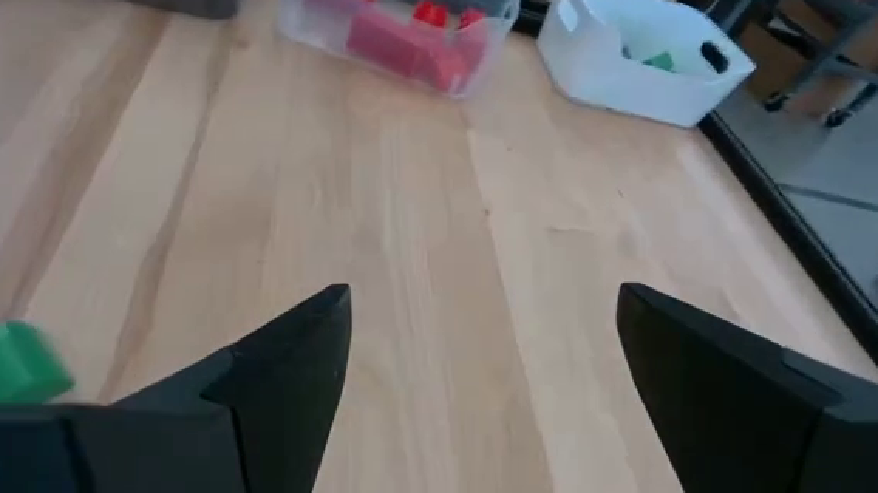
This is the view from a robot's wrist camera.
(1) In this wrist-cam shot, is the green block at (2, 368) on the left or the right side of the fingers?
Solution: left
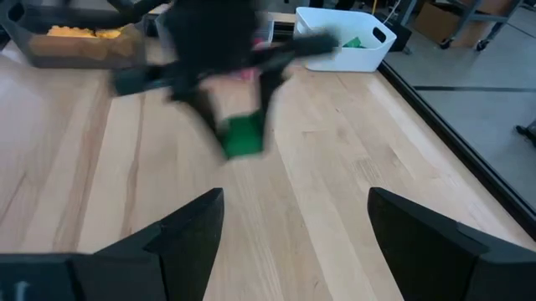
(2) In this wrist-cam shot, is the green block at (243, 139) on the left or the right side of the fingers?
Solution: left
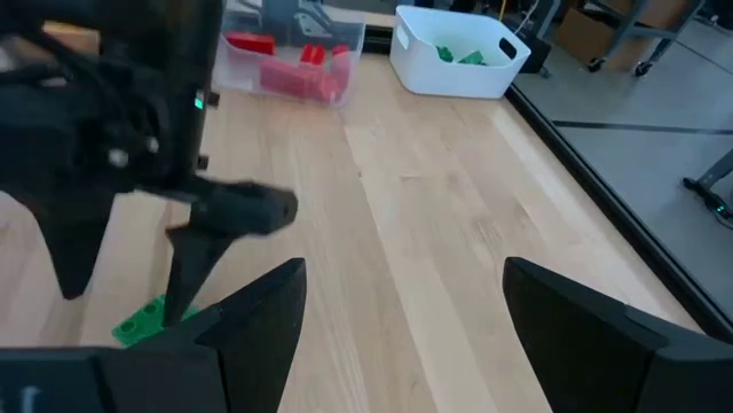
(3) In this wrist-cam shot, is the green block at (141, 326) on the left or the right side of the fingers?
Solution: left
